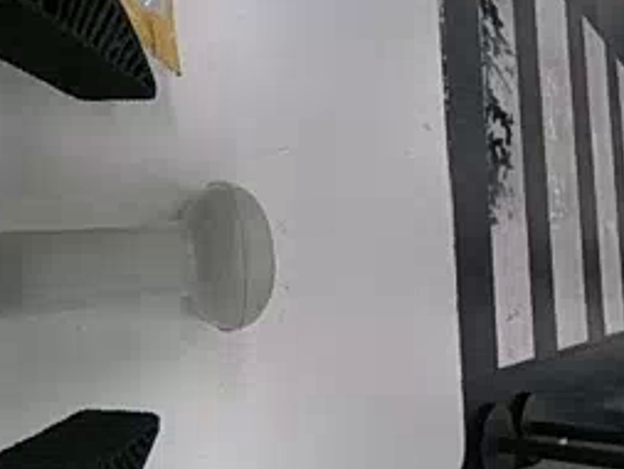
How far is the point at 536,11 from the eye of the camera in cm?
294.9

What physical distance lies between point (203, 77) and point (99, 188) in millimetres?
92

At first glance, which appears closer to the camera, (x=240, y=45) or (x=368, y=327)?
(x=240, y=45)

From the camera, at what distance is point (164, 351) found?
0.27 metres

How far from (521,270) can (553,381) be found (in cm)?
66.5

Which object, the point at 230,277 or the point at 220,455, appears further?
the point at 220,455

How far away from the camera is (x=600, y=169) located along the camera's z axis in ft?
11.90

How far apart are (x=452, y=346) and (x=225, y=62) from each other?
1.018 feet

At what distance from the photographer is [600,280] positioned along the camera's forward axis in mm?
3404

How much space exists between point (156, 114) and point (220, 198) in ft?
0.27

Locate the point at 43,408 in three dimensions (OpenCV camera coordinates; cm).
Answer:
(-11.3, 7.4, 23.3)

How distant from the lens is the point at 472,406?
78.65 inches

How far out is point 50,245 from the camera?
0.19 meters

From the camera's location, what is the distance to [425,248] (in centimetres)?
45.9

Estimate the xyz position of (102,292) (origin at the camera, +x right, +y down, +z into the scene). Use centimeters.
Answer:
(-7.4, 2.1, 19.7)

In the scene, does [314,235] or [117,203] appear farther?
[314,235]

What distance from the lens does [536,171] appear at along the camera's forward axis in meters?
2.71
